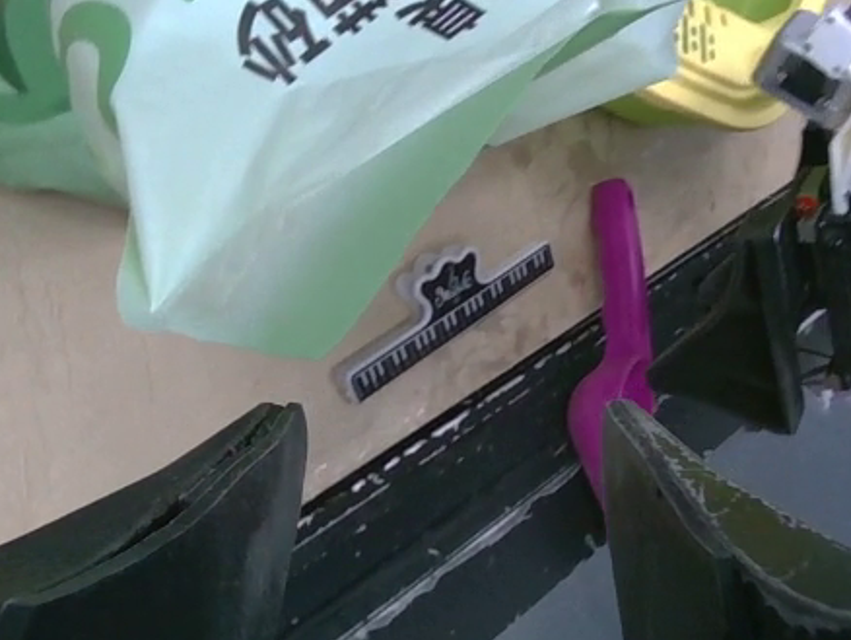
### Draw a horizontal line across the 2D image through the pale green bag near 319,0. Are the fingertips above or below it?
The fingertips appear below the pale green bag near 319,0 in the 2D image.

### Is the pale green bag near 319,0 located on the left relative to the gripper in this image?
yes

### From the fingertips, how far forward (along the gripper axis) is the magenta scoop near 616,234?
Roughly 27.0 centimetres ahead of the tips.

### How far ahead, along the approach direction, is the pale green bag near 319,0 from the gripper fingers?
Approx. 16.2 centimetres.

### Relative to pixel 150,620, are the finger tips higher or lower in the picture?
In the picture, the finger tips appear higher than pixel 150,620.

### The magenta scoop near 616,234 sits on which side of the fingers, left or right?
Should be right.

